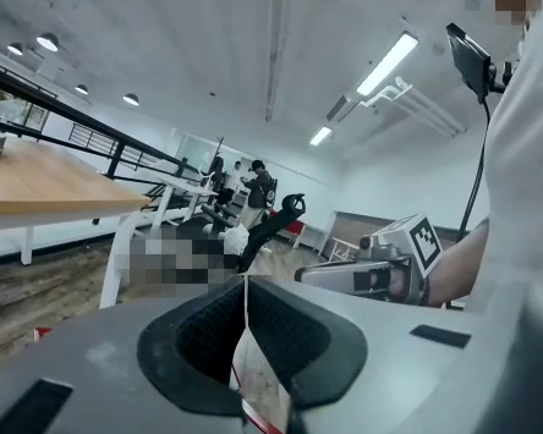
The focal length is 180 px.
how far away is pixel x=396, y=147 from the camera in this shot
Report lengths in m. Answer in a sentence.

The range from the camera to pixel x=396, y=147 is 3.53 metres.

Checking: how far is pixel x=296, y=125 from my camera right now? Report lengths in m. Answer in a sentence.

The z-distance from the camera to pixel x=296, y=125 is 5.05 metres.

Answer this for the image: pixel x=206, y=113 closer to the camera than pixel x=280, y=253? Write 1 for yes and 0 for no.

0

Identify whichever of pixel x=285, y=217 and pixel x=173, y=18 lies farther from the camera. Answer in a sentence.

Comparing pixel x=173, y=18 and pixel x=285, y=217, the more distant object is pixel x=173, y=18.

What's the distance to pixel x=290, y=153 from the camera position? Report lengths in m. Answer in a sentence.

Pixel x=290, y=153 is at a depth of 5.47 metres.

